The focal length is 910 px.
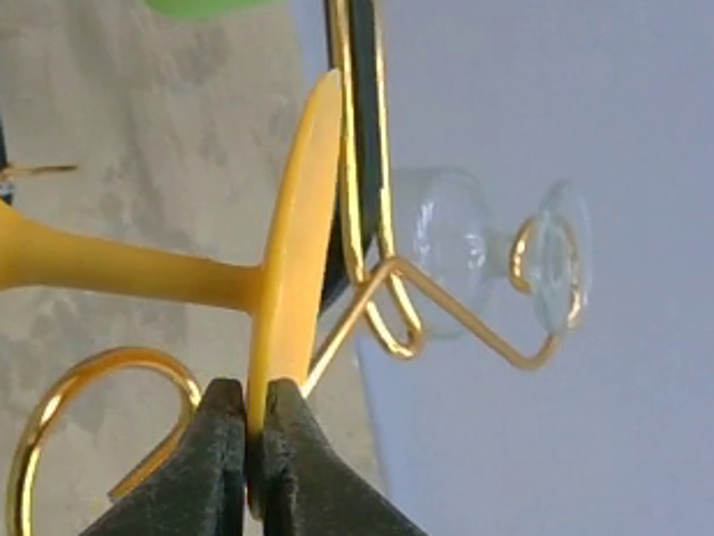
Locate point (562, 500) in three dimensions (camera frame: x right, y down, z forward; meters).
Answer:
(0.160, 0.183, 0.731)

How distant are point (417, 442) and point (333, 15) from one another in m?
0.588

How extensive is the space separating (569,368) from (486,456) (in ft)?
0.379

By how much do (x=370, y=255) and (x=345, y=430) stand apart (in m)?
0.500

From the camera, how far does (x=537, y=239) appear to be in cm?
32.4

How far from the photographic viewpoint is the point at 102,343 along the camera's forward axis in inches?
20.40

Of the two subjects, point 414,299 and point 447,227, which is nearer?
point 414,299

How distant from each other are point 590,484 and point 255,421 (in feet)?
2.097

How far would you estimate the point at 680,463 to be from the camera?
0.670 meters

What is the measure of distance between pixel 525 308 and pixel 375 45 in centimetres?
12.9

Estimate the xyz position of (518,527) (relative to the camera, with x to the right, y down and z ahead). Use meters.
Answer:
(0.132, 0.215, 0.761)

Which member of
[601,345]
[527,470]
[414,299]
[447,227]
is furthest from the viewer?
[527,470]

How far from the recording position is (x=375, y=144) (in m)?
0.244

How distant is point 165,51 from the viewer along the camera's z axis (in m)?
0.558

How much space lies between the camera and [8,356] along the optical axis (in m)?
0.464

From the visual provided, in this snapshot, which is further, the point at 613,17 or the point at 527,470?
the point at 527,470

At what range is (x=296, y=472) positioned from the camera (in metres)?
0.099

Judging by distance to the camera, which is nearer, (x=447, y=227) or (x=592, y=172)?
(x=447, y=227)

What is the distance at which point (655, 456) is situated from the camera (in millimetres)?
677

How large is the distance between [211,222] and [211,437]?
0.494 meters

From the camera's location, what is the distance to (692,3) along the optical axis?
1.833ft

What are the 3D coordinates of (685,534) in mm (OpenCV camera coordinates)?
(240, 197, 689)

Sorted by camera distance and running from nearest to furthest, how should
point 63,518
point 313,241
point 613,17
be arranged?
1. point 313,241
2. point 63,518
3. point 613,17
